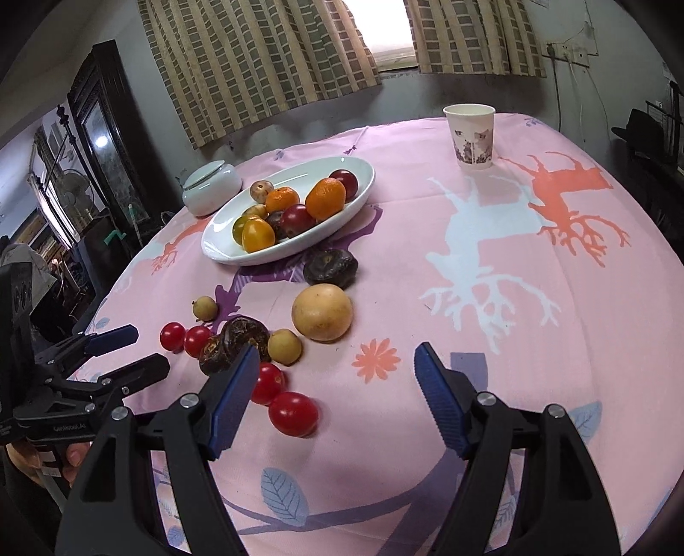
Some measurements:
- In a largest-first ranking, would it be wrong to place the red cherry tomato @ <293, 414> ahead of the paper cup @ <471, 122>?
- Yes.
- If the paper cup @ <471, 122> were pulled directly toward the large yellow fruit @ <321, 311>, would it move to the left or right in the image?
- Left.
- If held right in front of the wrist camera, which would block less of the view, the paper cup @ <471, 122> or the red cherry tomato @ <293, 414>?
- The red cherry tomato.
- Going straight to the paper cup @ <471, 122> from the large yellow fruit @ <321, 311>, does the wrist move toward the image's right or left side?
- Right.
- If the image is revealed gradually from the bottom up, which of the large yellow fruit @ <321, 311> or the paper cup @ <471, 122> appears first?
- The large yellow fruit.
